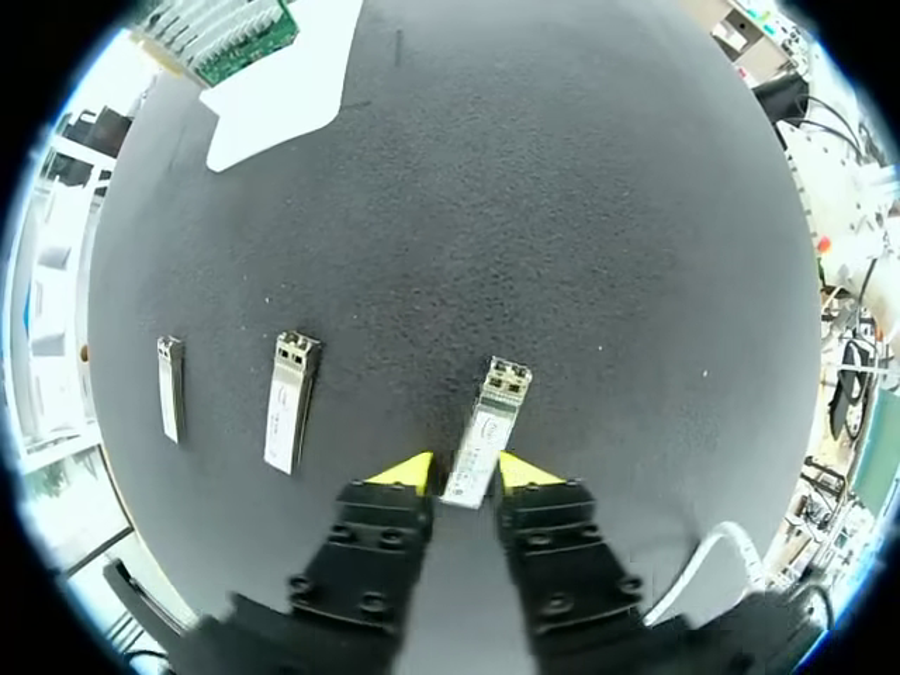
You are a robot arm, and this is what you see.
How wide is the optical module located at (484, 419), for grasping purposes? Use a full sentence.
From the image, the width of the optical module located at (484, 419) is estimated at 1.5 centimetres.
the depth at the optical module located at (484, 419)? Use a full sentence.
The depth of the optical module located at (484, 419) is 9.5 centimetres.
